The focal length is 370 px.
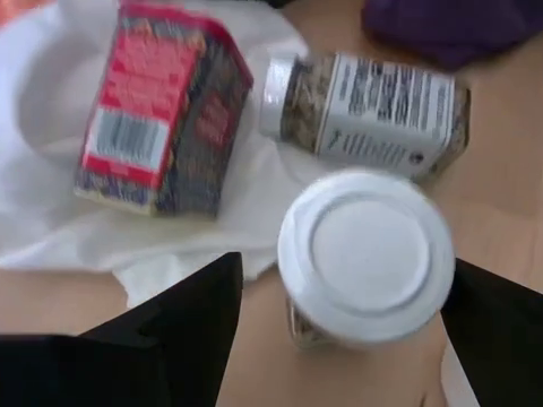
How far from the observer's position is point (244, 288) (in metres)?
0.195

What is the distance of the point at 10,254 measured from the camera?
0.592 ft

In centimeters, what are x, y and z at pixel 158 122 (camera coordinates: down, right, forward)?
(-3.0, -4.2, 14.1)

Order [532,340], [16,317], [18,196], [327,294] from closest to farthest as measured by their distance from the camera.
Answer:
[532,340], [327,294], [18,196], [16,317]

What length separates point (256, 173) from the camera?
0.195 meters

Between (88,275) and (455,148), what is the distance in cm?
20.3

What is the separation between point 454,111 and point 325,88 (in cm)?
6.7

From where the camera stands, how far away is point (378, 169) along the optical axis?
210mm

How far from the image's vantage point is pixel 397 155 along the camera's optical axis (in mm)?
195

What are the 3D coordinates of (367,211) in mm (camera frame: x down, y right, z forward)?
(2, 25, 92)

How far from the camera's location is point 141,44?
145mm

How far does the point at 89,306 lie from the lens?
19.4 centimetres

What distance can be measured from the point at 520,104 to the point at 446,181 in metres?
0.085

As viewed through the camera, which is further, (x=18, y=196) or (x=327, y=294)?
(x=18, y=196)

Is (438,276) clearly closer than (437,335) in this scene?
Yes

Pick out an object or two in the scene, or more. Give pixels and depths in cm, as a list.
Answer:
- white cloth (33, 170): 15.7 cm
- red box (162, 107): 14.1 cm
- white-capped spice jar (367, 254): 8.9 cm

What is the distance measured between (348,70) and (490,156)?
10.9cm

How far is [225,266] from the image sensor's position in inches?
3.73
